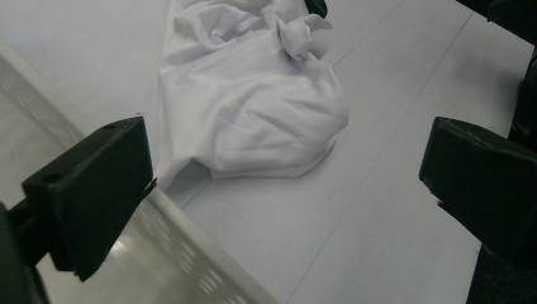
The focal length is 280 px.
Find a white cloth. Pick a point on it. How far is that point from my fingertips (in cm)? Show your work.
Where the fingertips would meet: pixel (280, 140), depth ≈ 10.8 cm
White cloth: pixel (253, 114), depth ≈ 19.7 cm
Ahead = object depth − fingertip depth = 19.7 − 10.8 = 8.9 cm
Right of the fingertips ≈ -1.5 cm
Down from the fingertips ≈ -2.2 cm
Straight-line distance = √(ahead² + right² + down²) = √(8.9² + (-1.5)² + (-2.2)²) = 9.3 cm
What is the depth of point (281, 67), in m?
0.223
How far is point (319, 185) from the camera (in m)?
0.223
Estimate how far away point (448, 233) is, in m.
0.230
